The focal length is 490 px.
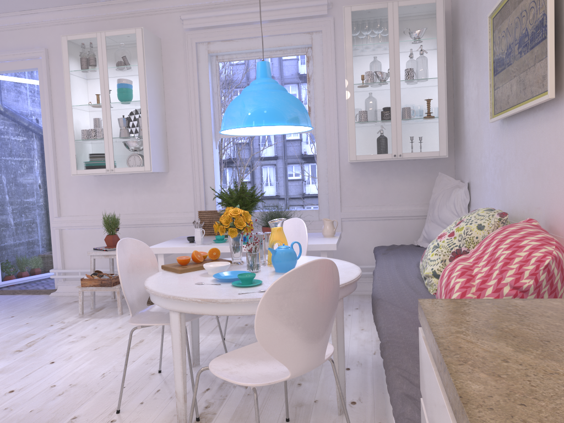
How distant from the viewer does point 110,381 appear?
9.26 ft

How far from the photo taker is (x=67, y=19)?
16.2 ft

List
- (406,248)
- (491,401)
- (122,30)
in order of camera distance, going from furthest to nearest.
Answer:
(122,30) > (406,248) > (491,401)

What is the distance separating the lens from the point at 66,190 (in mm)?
5094

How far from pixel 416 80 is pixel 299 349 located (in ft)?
9.96

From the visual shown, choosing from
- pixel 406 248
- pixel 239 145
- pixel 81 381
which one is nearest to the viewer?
pixel 81 381

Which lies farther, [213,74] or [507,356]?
[213,74]

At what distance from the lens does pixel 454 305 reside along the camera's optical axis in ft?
3.39

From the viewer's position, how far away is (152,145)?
454cm

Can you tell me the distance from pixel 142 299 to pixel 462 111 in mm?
2908

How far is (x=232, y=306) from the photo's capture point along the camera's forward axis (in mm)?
2078

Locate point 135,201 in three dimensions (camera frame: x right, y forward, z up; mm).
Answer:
(-1495, 4974, 104)

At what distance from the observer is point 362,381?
2.66 m

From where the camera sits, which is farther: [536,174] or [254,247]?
[254,247]

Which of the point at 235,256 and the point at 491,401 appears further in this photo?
the point at 235,256

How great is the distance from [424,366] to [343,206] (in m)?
3.64

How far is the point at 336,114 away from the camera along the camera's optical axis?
456 cm

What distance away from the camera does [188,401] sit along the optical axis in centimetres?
252

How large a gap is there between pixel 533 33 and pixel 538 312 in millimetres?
1624

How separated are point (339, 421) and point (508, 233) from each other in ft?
3.69

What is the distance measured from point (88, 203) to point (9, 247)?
4.66ft

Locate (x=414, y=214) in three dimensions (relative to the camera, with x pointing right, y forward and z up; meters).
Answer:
(1.22, 4.50, -0.03)

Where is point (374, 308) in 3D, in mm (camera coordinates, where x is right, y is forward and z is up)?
(454, 2404, -476)
